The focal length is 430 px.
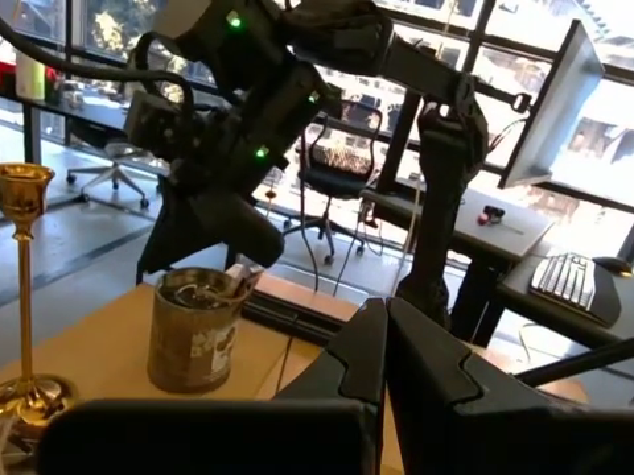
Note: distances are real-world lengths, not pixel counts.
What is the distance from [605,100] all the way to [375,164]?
5.760ft

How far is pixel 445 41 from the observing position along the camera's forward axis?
315.5 centimetres

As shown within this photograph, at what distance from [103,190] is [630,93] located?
395.4cm

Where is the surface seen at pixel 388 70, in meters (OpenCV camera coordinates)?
(0.066, -0.152, 0.385)

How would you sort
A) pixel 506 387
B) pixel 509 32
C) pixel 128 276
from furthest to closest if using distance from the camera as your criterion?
pixel 509 32 > pixel 128 276 > pixel 506 387

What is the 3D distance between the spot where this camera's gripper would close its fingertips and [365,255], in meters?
3.243

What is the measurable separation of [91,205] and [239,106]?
314.1cm

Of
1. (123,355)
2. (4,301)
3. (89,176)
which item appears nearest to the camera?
(123,355)

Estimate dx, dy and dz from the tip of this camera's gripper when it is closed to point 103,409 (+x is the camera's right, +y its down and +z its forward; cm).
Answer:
(-3.4, -0.6, -7.2)

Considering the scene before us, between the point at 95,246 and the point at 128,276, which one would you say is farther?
the point at 95,246

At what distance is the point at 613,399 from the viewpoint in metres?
2.296

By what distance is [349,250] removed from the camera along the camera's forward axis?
3.293m

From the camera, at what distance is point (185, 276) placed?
1.317 ft

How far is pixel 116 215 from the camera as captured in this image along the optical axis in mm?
3020

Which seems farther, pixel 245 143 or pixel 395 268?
pixel 395 268

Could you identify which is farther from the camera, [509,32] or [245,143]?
[509,32]

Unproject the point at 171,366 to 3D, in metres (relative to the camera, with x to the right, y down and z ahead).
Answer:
(-0.127, 0.113, 0.379)

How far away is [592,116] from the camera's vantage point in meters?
3.066

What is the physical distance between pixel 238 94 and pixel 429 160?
29.0 cm

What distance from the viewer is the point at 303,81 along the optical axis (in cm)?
32.7

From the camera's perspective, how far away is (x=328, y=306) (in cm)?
85.3

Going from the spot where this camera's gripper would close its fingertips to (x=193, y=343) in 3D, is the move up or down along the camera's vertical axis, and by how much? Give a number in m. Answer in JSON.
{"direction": "down", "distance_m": 0.071}

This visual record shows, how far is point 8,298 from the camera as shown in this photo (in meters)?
1.976

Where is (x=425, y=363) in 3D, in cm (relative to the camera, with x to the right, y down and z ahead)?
(1.8, 2.1, 6.9)

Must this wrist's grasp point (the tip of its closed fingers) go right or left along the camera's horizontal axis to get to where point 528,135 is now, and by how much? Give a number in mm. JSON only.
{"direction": "right", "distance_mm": 448}

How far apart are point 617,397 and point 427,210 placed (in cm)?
252.8

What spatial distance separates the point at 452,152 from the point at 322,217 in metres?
2.867
